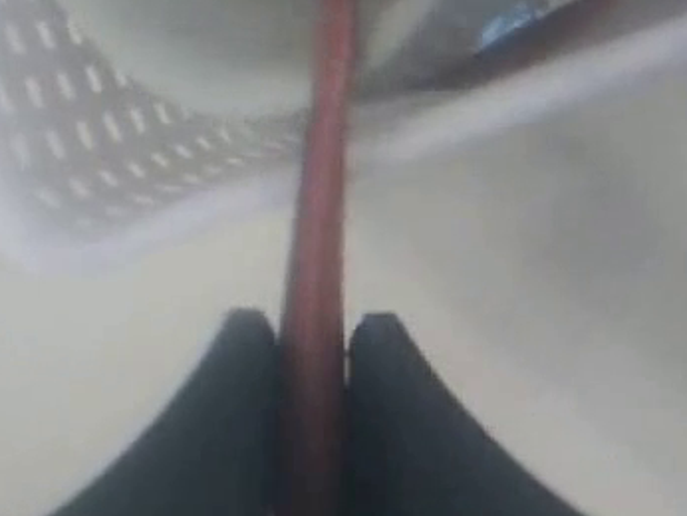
Question: Which one is farther, camera-wise: the surface at <650, 141> or the surface at <618, 36>?
(A) the surface at <650, 141>
(B) the surface at <618, 36>
Answer: A

Question: does the surface at <415, 112> sit closer to the lens than the surface at <392, 197> does
(A) Yes
(B) No
Answer: A

Question: how far away is the surface at <652, 270> from the camera in this shot
(A) 11cm
(B) 22cm
(C) 6cm
(D) 42cm
Answer: B

Question: Quick one: depth of the surface at <380, 253>?
(A) 25cm
(B) 119cm
(C) 54cm
(D) 260cm
Answer: A

Question: Under 17cm from the camera, the surface at <469, 308>?
(A) Yes
(B) No
Answer: B

